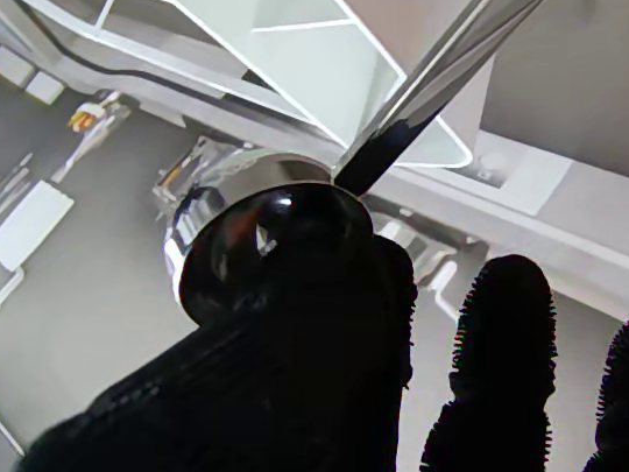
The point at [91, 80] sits 0.926 m from the camera.
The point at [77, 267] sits 0.687 m from the camera.
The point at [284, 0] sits 0.203 m from the camera.
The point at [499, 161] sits 0.507 m from the camera.
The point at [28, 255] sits 0.743 m from the camera.
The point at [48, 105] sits 0.951 m from the camera.
